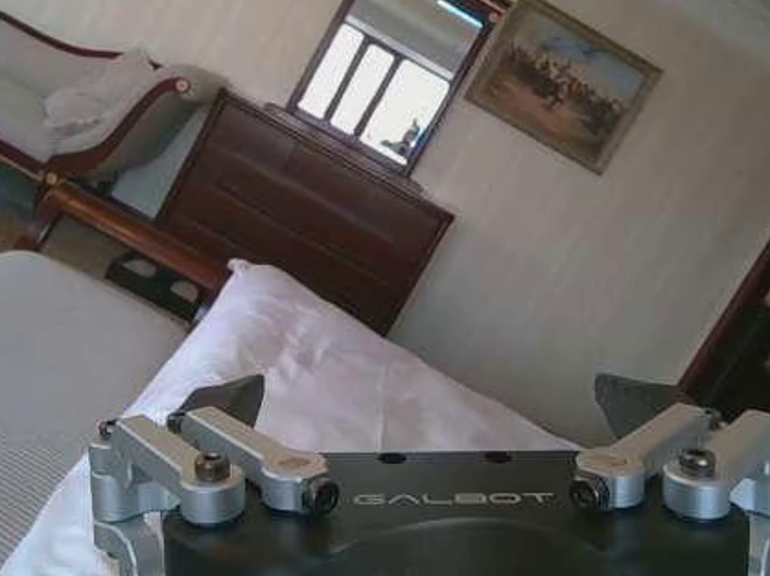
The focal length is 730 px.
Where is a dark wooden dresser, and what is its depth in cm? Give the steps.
Location: (264, 194)
Opposite edges: (190, 154), (421, 274)
Span in the image = √((421 − 190)² + (274 − 154)²) = 260 px
Real span ≈ 114.2 cm
Depth = focal length × real span / span in the image = 730 × 114.2 / 260 = 320.6 cm
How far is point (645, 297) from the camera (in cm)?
381.7
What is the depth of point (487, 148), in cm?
368.4
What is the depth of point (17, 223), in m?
2.883
